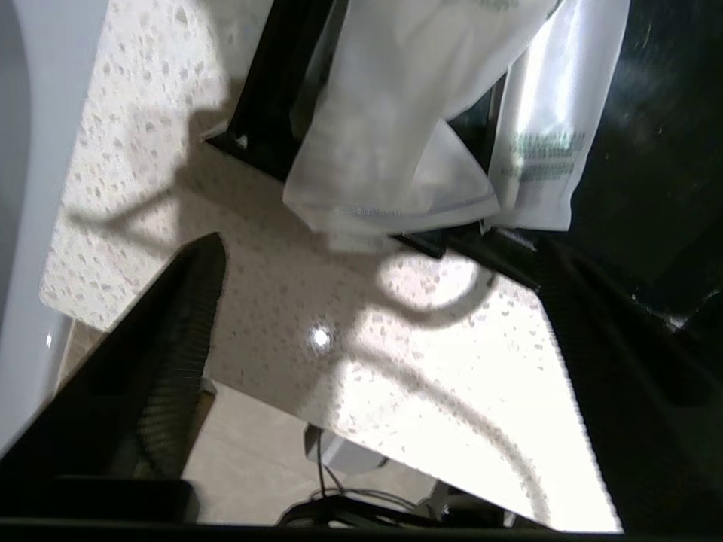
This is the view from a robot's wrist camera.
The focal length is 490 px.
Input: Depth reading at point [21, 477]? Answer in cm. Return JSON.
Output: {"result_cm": 6.3}
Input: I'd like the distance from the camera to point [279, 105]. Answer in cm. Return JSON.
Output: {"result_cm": 15.2}
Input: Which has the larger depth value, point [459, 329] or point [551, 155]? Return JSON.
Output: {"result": "point [459, 329]"}
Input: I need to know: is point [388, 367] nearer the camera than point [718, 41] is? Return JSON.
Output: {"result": false}
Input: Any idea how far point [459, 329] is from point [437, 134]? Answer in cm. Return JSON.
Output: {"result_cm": 10.4}
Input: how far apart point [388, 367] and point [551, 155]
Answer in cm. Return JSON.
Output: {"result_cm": 12.1}
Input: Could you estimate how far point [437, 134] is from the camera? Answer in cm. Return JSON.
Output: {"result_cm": 14.9}
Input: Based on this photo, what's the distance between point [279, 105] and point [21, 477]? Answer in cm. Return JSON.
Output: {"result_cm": 12.1}
